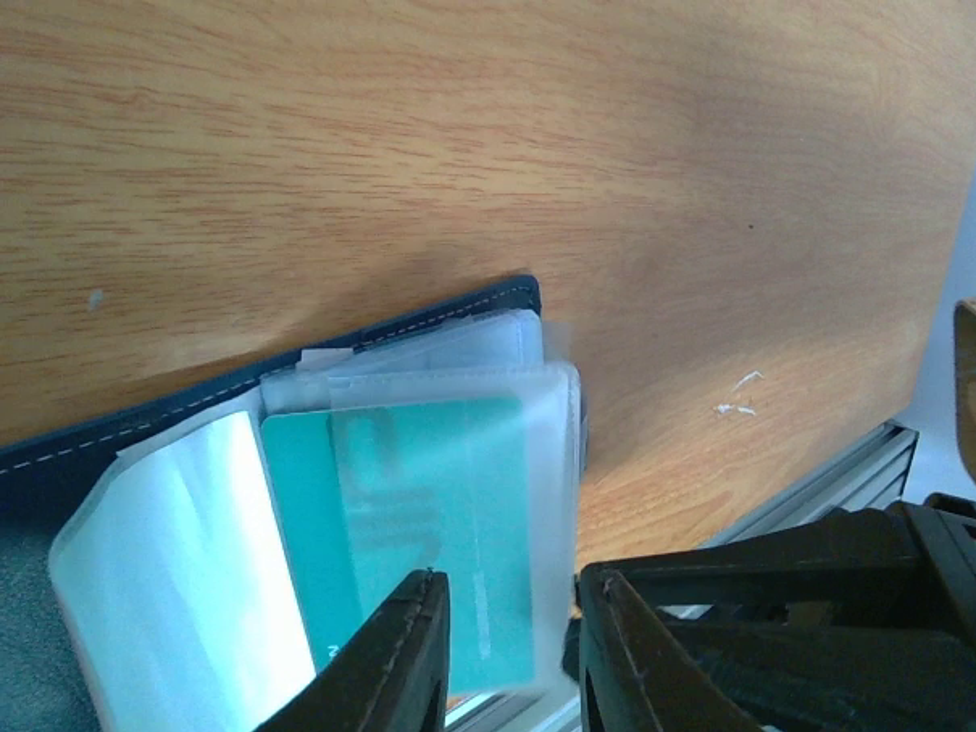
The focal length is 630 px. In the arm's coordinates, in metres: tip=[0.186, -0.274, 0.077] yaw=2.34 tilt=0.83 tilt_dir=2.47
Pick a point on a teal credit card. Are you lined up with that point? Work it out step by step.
Teal credit card: at (396, 490)
Going straight down, the gripper lands at: (334, 487)
Offset right in the image: about 0.009 m
Offset up in the image: about -0.002 m
Image right, in the arm's axes = (cos(yaw), sin(yaw)) = (cos(2.34), sin(2.34)) = (-0.696, 0.718)
Image up, in the arm's axes = (-sin(yaw), cos(yaw)) = (-0.718, -0.696)
Move = offset right * image right + offset up * image up = 0.009 * (-0.696, 0.718) + (-0.002) * (-0.718, -0.696) = (-0.005, 0.008) m
New position = tip + move = (0.186, -0.274) + (-0.005, 0.008) = (0.181, -0.266) m
Length of the move = sqrt((-0.005)^2 + 0.008^2) = 0.009 m
Lined up (within 0.02 m)? 0.009 < 0.02, so yes
